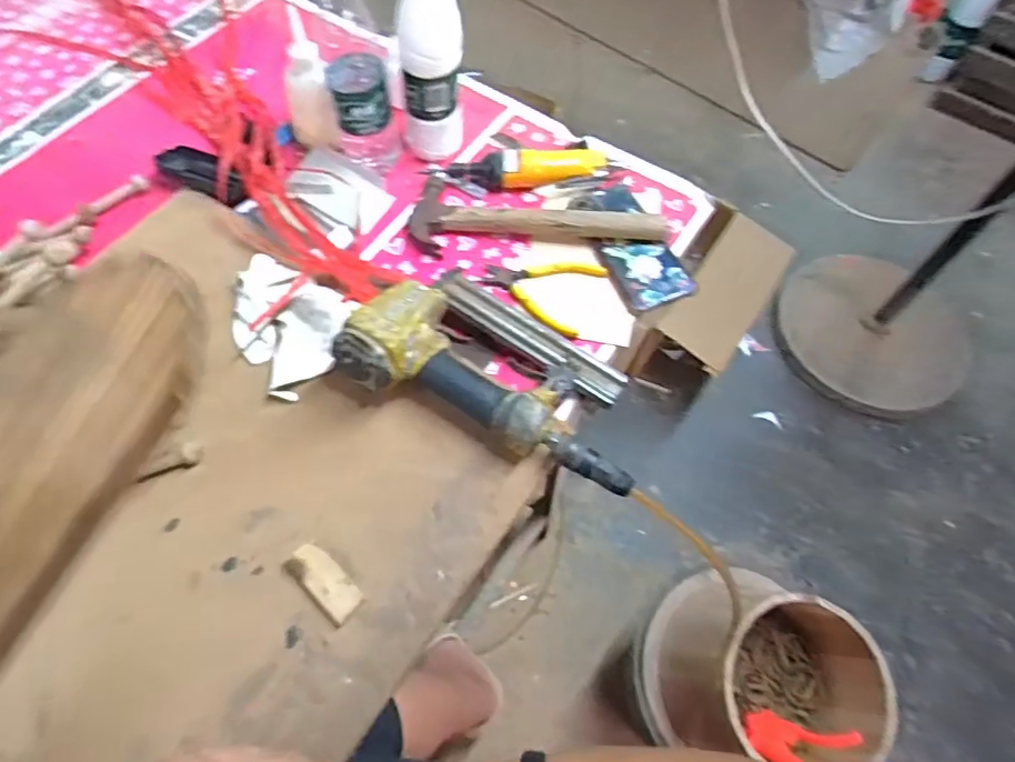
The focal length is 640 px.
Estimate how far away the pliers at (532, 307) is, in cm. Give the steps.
Edge pixels: (481, 277), (607, 276)
Physical size across the line of sight ≈ 13.4 cm
Size in pixels = √((607 - 481)² + (277 - 276)²) = 126 px
Depth = focal length · physical size / size in pixels = 640 · 13.4 / 126 = 68.1 cm
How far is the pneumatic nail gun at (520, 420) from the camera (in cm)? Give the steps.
Edge pixels: (332, 348), (635, 483)
Physical size across the line of sight ≈ 30.7 cm
Size in pixels = √((635 - 332)² + (483 - 348)²) = 332 px
Depth = focal length · physical size / size in pixels = 640 · 30.7 / 332 = 59.2 cm
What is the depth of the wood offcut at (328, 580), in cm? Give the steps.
Edge pixels: (294, 550), (351, 614)
Physical size across the line of sight ≈ 7.0 cm
Size in pixels = √((351 - 294)² + (614 - 550)²) = 86 px
Depth = focal length · physical size / size in pixels = 640 · 7.0 / 86 = 52.1 cm
